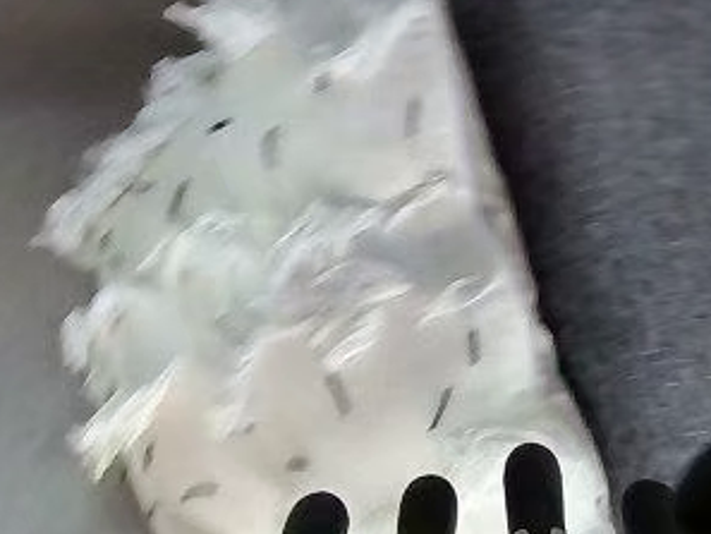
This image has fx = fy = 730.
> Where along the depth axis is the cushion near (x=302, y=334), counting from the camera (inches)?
Around 14.9 inches.
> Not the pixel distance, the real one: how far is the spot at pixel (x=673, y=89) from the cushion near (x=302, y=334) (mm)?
Roughly 271 millimetres.
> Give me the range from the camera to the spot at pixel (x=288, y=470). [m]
0.390 metres from the camera.
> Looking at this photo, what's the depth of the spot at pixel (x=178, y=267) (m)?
About 0.428 metres.
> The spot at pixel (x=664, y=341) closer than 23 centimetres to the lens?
no
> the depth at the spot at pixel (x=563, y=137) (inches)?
About 16.3 inches.
